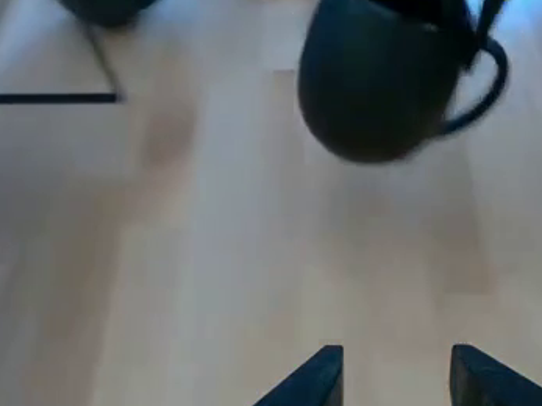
Up or down relative to the camera picture to get the arm pointing at the black mug at (375, 75)? Reply in plain English. In the gripper's camera frame, the direction toward the black mug at (375, 75) is up.
Guess how far the black mug at (375, 75) is from the lens. Reply in plain English. The black mug at (375, 75) appears at a camera distance of 0.278 m.
